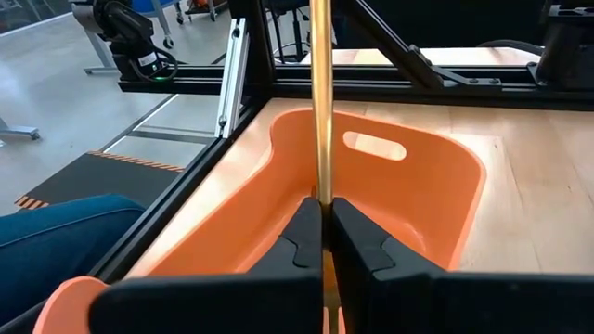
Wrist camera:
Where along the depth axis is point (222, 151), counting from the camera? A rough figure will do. 0.36 meters
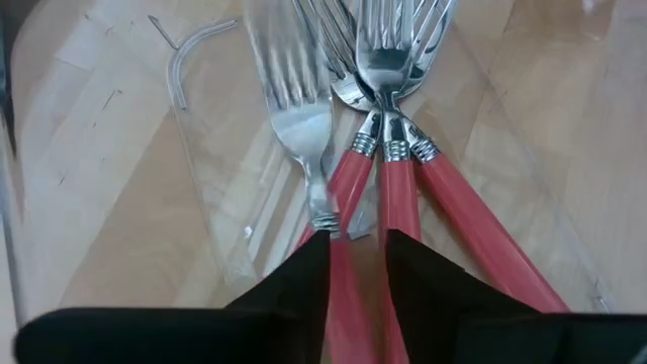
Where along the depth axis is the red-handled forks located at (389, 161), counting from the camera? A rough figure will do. 0.13 meters
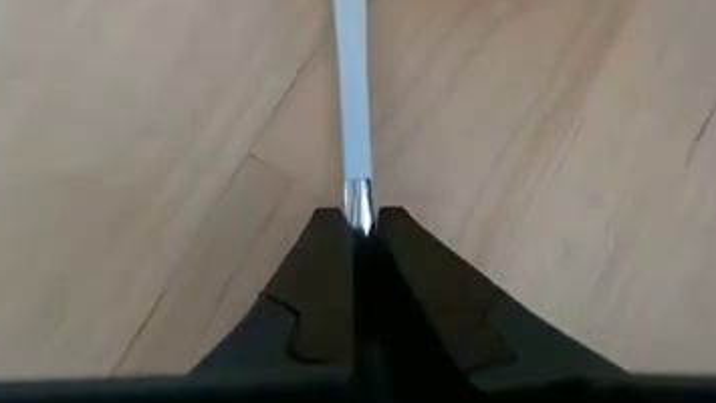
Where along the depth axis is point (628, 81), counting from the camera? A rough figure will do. 0.12 meters
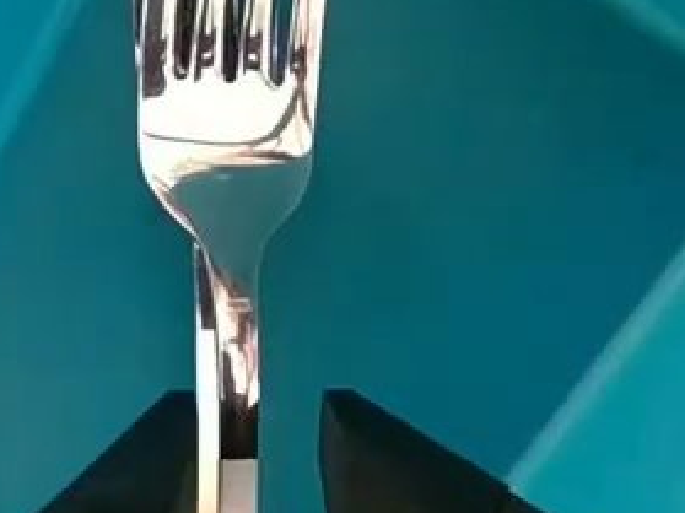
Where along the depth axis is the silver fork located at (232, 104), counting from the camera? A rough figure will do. 0.11 meters
